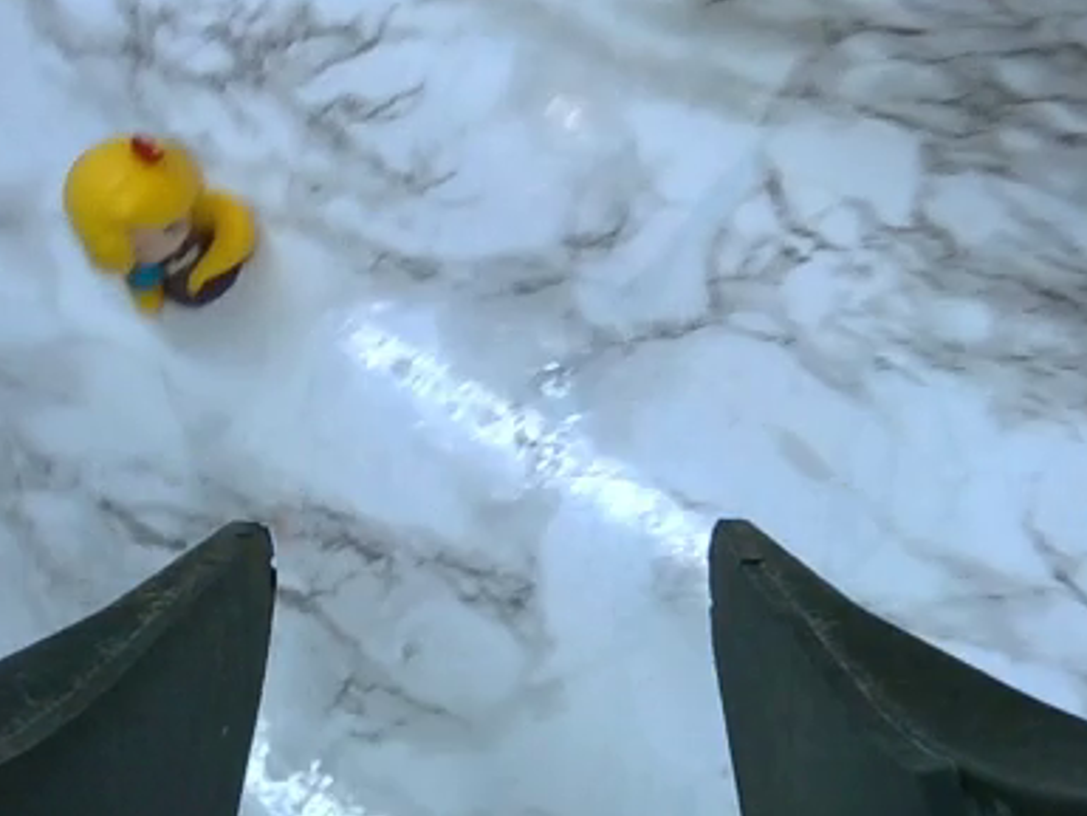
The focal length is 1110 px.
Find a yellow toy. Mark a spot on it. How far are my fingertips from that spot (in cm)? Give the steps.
Where the fingertips would meet: pixel (487, 551), depth ≈ 14.9 cm
Yellow toy: pixel (151, 227), depth ≈ 27.8 cm
Ahead = object depth - fingertip depth = 27.8 - 14.9 = 12.9 cm
Right of the fingertips ≈ -9.0 cm
Down from the fingertips ≈ -6.4 cm
Total distance = sqrt(ahead^2 + right^2 + down^2) = sqrt(12.9^2 + (-9.0)^2 + (-6.4)^2) = 17.0 cm
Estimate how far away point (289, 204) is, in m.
0.328
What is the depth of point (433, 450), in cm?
29.5
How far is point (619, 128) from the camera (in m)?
0.315
